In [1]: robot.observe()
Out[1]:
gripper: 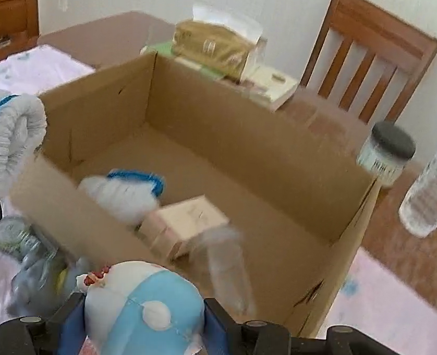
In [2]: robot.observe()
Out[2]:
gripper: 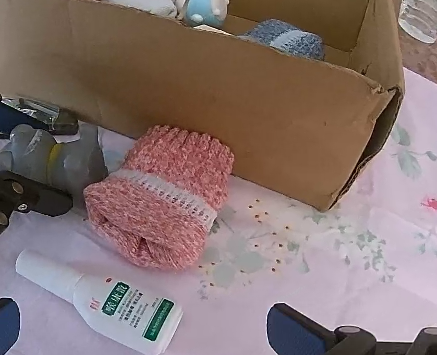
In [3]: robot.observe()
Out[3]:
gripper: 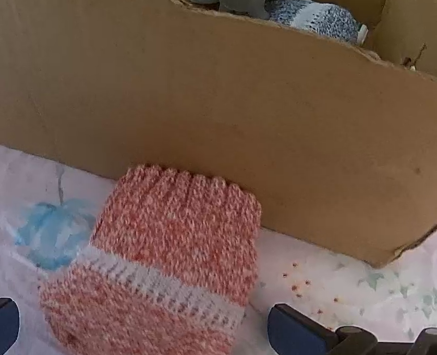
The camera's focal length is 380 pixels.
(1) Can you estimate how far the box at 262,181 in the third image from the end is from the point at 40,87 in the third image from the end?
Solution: roughly 32.8 centimetres
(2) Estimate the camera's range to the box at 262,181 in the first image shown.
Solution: It's roughly 43.7 centimetres from the lens.
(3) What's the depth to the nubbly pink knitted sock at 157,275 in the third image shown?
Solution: Estimated at 12.1 centimetres.
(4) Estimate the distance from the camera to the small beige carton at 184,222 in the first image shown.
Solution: It's 34.6 centimetres away.
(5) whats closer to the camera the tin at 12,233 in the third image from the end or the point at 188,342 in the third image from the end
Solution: The point at 188,342 in the third image from the end is closest.
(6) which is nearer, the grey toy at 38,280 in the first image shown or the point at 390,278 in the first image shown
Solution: The grey toy at 38,280 in the first image shown is the nearer one.
